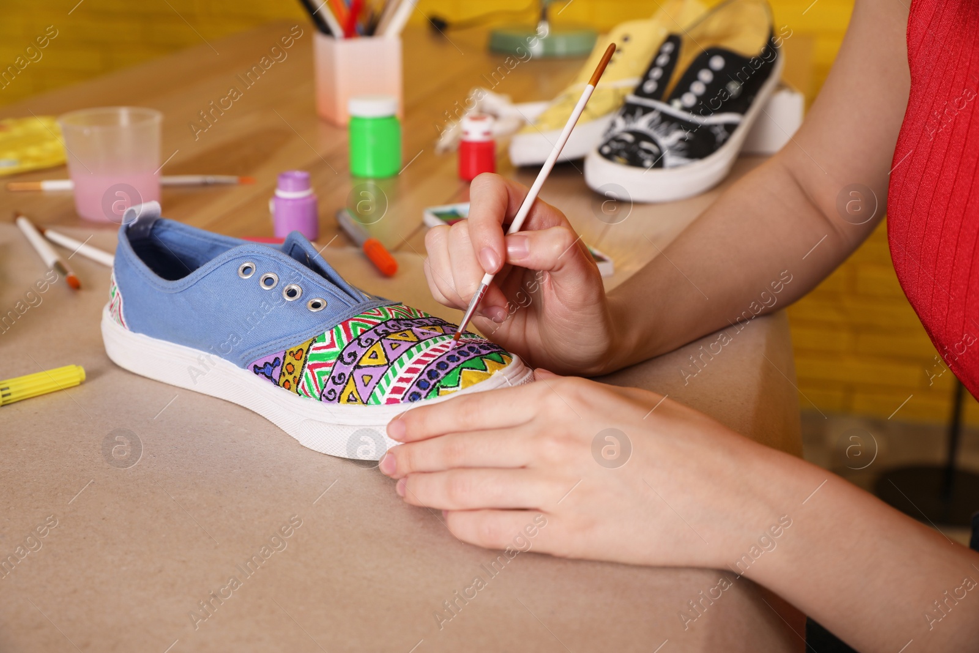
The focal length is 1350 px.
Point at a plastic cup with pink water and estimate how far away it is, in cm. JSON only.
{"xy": [112, 158], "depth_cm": 97.8}
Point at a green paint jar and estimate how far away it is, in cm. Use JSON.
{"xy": [374, 136], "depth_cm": 106.0}
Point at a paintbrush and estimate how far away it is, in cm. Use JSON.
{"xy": [541, 181], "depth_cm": 69.8}
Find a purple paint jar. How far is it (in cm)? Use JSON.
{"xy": [295, 205], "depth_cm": 93.7}
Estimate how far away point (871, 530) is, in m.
0.62
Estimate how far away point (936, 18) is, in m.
0.71
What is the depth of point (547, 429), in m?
0.63
